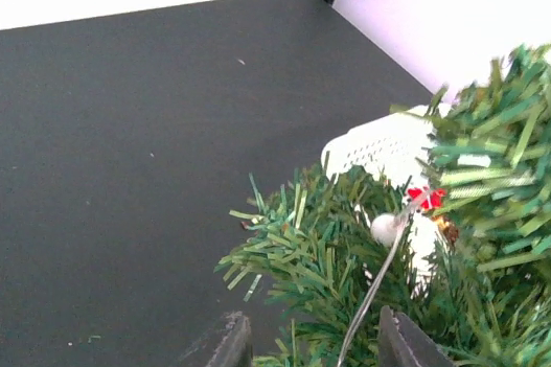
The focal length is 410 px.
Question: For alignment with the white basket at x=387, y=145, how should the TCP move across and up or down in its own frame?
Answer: right 0.078 meters, down 0.087 meters

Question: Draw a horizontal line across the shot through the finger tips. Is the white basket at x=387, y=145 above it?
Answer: yes

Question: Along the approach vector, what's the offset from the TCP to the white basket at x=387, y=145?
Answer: 0.381 meters

